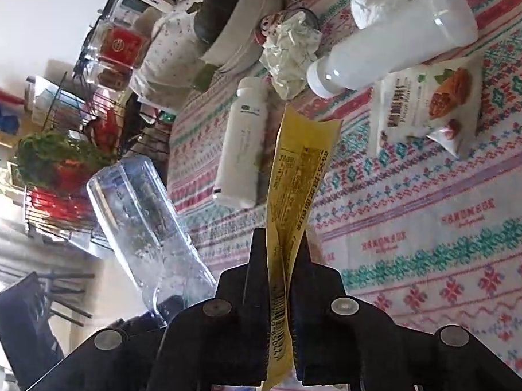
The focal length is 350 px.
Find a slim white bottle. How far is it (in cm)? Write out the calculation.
Location: (243, 152)
Opposite edges: (223, 138), (265, 145)
Span in pixels = √((265 − 223)² + (145 − 138)²) = 43 px
Real span ≈ 5.0 cm
Distance from the camera = focal length × real span ÷ span in pixels = 350 × 5.0 ÷ 43 = 40.7 cm
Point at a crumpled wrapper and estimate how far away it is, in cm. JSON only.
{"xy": [292, 49], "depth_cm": 37.3}
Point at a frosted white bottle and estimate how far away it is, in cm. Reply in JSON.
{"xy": [392, 55], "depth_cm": 25.9}
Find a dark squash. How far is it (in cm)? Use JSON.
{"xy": [215, 12], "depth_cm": 49.3}
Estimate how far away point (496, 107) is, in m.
0.209
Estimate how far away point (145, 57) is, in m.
0.806
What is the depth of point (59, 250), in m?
2.811
